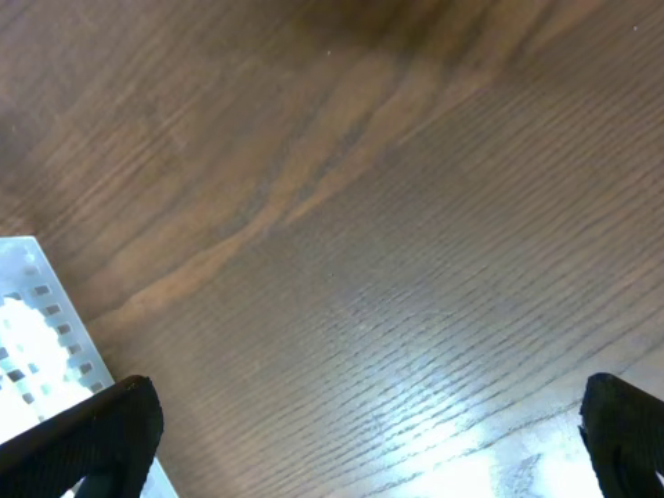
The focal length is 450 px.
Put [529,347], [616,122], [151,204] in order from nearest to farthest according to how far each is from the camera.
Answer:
[616,122]
[529,347]
[151,204]

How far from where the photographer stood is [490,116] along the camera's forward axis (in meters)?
0.215

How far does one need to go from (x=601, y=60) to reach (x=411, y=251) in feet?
0.417

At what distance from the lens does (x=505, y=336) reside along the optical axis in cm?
22.9

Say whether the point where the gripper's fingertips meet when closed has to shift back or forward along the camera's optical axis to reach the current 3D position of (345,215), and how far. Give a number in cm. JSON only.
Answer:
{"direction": "forward", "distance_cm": 14.6}

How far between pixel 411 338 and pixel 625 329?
108 mm

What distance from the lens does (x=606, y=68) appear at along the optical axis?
0.199 metres

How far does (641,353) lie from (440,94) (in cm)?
16.4

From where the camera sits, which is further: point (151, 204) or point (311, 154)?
point (151, 204)

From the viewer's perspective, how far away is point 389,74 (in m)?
0.224

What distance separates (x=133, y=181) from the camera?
26.9 cm

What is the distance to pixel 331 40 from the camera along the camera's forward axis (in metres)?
0.229

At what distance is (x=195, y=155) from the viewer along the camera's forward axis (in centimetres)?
25.7

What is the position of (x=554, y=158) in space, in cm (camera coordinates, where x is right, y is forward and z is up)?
(10.8, 21.1, 4.4)

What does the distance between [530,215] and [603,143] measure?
0.155ft

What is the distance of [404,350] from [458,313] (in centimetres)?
3.6

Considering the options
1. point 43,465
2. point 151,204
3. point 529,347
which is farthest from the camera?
point 151,204

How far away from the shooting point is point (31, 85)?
27.6cm

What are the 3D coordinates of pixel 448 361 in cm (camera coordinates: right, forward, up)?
(6.3, 23.9, -6.1)

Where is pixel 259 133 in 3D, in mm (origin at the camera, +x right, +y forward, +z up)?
(-39, 246, 62)

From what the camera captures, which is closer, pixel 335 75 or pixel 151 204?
pixel 335 75

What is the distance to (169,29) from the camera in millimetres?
249

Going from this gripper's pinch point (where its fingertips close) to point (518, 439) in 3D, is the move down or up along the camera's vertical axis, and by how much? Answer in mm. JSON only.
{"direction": "down", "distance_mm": 69}

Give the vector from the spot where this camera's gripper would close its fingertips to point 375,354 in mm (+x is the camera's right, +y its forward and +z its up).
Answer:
(18, 154, -24)

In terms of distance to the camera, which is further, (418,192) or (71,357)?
(71,357)

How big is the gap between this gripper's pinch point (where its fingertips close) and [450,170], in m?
0.158

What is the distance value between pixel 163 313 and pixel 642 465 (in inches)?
10.07
